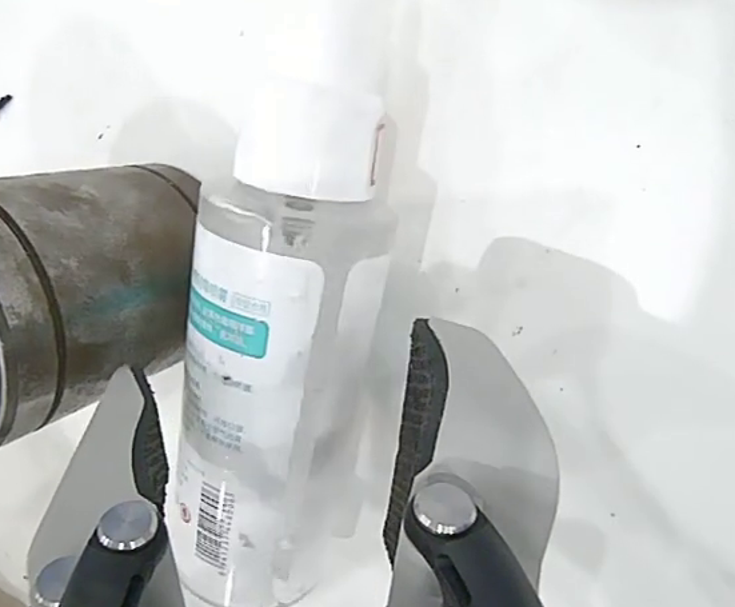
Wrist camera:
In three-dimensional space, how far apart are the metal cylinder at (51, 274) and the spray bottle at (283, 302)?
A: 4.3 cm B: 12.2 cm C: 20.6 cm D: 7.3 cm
A

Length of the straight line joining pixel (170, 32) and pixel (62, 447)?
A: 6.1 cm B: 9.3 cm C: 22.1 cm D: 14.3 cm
D

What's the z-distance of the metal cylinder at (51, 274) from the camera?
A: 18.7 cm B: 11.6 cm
B

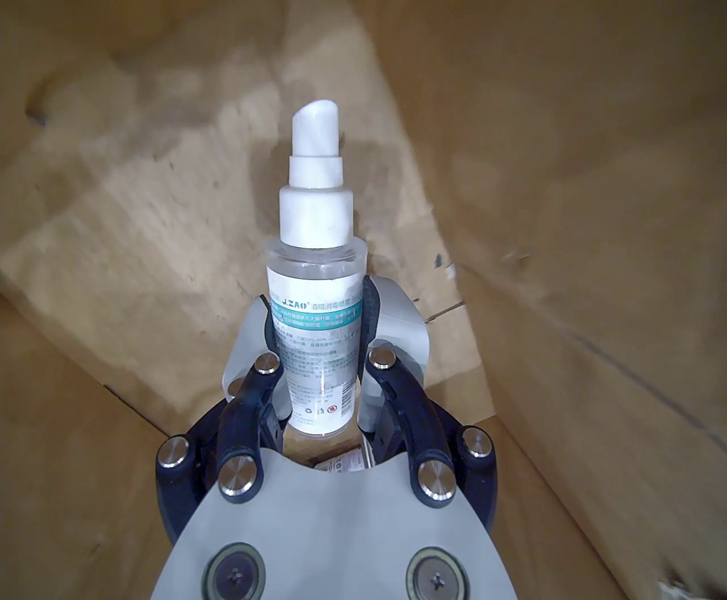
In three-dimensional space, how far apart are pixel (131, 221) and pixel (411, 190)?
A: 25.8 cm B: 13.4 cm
B

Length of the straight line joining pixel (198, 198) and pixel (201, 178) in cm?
0.9 cm.

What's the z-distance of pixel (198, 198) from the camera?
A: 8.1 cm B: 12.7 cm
B

